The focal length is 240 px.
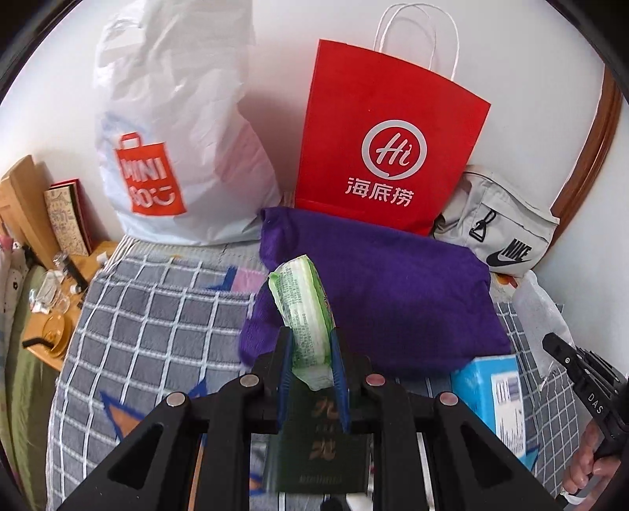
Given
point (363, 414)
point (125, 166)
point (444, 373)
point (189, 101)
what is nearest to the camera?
point (363, 414)

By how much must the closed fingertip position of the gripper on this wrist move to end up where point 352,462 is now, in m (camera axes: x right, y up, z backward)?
(0.031, -0.104, -0.006)

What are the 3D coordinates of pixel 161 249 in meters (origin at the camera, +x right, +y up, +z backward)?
(-0.208, 0.033, -0.290)

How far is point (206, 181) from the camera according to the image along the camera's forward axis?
0.678 ft

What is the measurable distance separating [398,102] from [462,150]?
0.112m

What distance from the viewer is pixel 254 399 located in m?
0.073

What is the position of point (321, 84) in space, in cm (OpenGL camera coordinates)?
(1.1, 20.4, -20.3)

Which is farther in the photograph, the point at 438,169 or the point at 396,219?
the point at 396,219

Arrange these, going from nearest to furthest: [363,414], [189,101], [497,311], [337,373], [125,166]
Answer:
[363,414]
[337,373]
[189,101]
[125,166]
[497,311]

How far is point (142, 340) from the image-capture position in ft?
0.711

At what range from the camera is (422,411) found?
65mm

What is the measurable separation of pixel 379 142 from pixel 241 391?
0.942 ft

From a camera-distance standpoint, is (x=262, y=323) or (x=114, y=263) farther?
(x=114, y=263)

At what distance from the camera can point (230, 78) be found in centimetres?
14.8

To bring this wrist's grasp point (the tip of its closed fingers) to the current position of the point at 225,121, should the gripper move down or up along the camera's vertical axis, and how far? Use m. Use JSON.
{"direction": "up", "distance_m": 0.169}

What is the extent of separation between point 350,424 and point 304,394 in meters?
0.112

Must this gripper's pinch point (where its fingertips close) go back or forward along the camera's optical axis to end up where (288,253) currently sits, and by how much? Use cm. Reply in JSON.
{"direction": "forward", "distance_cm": 17.6}

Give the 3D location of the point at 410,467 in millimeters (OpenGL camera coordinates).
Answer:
(24, -47, -41)

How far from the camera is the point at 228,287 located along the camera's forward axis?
0.281 metres

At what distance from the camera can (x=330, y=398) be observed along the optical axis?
0.548ft

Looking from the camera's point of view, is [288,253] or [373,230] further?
[373,230]

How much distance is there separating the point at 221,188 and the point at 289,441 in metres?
0.234

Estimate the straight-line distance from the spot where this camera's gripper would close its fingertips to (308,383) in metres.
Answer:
0.030

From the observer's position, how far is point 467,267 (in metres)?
0.347

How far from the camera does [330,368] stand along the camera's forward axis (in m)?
0.126

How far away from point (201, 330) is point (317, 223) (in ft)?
0.683

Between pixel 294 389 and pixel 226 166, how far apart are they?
0.680 feet
